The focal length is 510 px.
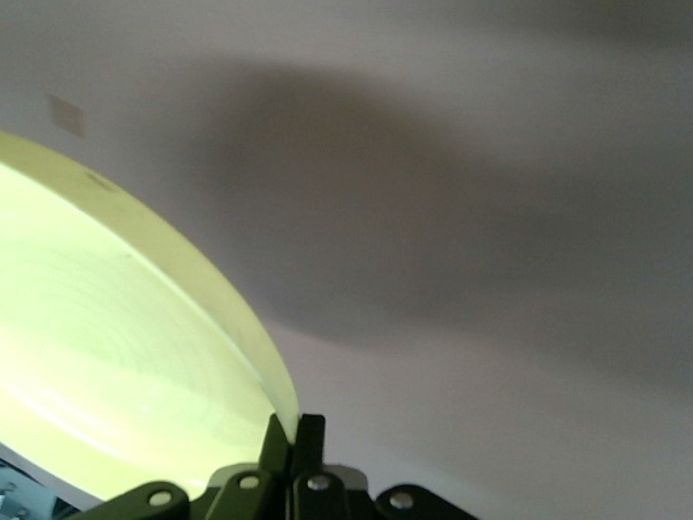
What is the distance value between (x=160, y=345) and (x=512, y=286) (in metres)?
0.193

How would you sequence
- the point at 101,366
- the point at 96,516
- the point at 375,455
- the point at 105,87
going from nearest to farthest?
the point at 96,516
the point at 101,366
the point at 105,87
the point at 375,455

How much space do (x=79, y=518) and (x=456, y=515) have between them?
7.8 centimetres

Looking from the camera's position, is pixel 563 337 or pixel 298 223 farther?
pixel 298 223

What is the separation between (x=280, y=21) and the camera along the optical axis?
0.252 metres

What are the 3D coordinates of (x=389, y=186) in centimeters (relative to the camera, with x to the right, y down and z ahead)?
(2.4, -4.0, 27.9)

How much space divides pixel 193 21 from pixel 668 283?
27.9cm

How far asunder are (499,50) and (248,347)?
0.569ft

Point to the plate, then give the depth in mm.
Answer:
(68, 324), 177 mm

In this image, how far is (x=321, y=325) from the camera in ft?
1.181

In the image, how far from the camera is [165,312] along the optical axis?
15.6 centimetres

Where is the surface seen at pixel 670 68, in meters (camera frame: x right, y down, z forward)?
(0.128, -0.076, 0.202)

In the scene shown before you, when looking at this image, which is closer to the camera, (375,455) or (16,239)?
(16,239)

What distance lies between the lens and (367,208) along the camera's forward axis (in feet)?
0.960

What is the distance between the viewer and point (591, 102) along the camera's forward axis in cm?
21.9

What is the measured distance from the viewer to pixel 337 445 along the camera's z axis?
435 mm

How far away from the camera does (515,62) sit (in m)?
0.222

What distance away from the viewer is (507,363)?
12.39 inches
